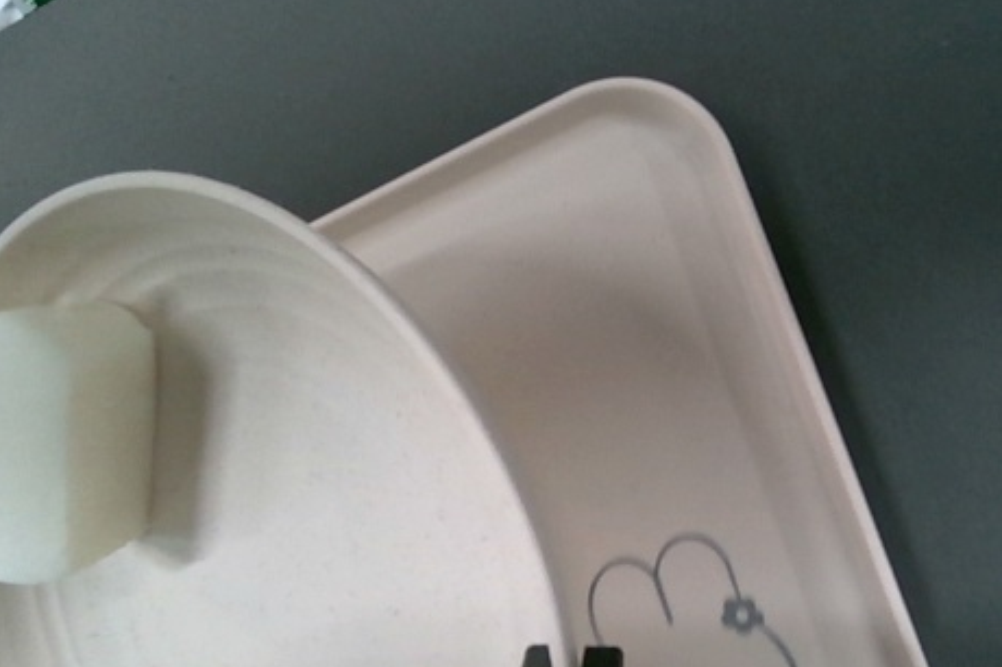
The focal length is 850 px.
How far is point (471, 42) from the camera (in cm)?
25.4
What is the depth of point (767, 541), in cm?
21.8
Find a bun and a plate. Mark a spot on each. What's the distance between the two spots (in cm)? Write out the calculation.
Bun: pixel (31, 441), depth ≈ 18.0 cm
Plate: pixel (303, 607), depth ≈ 19.4 cm
Gap in the image plane ≈ 6.6 cm
Depth gap = 19.4 - 18.0 = 1.4 cm
Straight-line distance = √(gap in the image plane² + depth gap²) = √(6.6² + 1.4²) = 6.7 cm
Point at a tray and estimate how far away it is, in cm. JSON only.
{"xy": [630, 321], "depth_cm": 23.1}
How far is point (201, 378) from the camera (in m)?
0.197
